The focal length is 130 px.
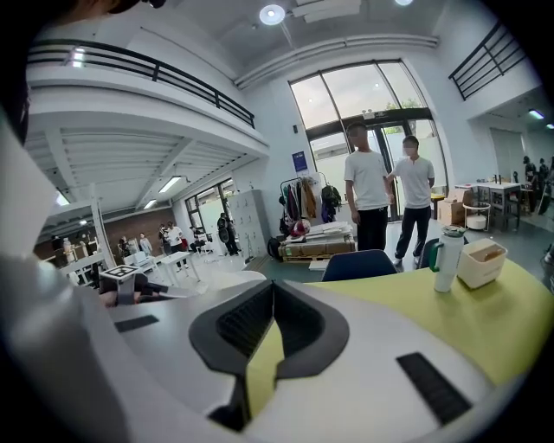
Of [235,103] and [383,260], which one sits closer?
[383,260]

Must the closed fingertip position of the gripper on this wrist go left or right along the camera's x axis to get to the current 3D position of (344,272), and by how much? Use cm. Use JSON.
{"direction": "right", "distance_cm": 36.5}

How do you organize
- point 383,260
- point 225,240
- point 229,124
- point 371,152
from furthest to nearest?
1. point 225,240
2. point 229,124
3. point 371,152
4. point 383,260

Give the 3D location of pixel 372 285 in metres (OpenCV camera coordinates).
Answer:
(0.426, 0.290, 0.463)

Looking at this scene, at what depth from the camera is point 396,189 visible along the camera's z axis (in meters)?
2.470

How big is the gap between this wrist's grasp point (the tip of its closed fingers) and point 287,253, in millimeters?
2282

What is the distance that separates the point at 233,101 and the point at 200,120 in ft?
5.544

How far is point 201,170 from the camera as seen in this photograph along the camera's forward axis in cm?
363.3

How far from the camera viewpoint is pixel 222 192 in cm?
456.0

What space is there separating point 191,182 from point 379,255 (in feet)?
18.443

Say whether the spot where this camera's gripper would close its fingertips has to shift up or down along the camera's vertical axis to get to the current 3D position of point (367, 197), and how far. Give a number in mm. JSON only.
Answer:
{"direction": "up", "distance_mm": 278}

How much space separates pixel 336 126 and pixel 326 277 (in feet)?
11.639

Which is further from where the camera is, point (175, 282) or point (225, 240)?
point (225, 240)

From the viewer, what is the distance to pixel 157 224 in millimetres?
4708

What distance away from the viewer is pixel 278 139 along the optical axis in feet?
10.233

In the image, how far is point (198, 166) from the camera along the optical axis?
3.262m

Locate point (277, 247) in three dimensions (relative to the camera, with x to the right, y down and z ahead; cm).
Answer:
(3.8, 53.8, 249.6)

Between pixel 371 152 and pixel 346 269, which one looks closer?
pixel 346 269

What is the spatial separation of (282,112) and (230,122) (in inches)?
70.68

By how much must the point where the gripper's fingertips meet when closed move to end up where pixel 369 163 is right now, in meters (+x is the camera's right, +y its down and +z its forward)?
(0.978, -0.636, 1.024)

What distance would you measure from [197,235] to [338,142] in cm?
595.9

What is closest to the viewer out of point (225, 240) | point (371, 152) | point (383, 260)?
point (383, 260)

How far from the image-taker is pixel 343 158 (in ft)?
9.385

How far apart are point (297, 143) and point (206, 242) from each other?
4896 millimetres

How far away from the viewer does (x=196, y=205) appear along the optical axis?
5.126 meters

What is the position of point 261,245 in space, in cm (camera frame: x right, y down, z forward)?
(-36.9, 71.0, 351.2)

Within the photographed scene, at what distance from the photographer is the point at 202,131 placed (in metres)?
1.513
